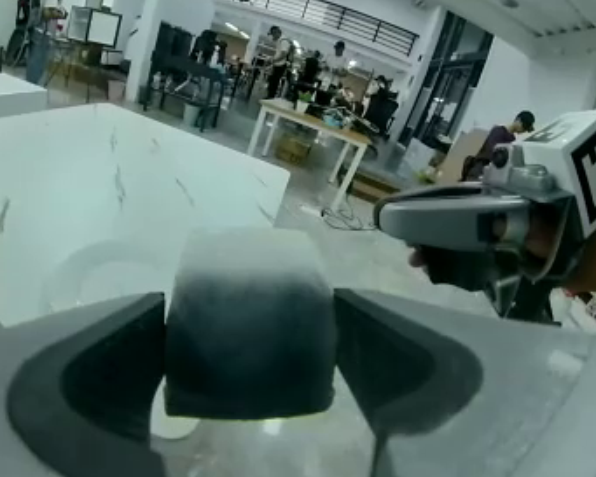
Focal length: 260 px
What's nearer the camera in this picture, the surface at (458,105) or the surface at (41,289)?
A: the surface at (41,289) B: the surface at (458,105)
A

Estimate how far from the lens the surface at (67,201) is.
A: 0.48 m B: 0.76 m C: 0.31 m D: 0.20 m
C

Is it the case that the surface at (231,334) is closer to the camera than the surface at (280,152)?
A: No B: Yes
B

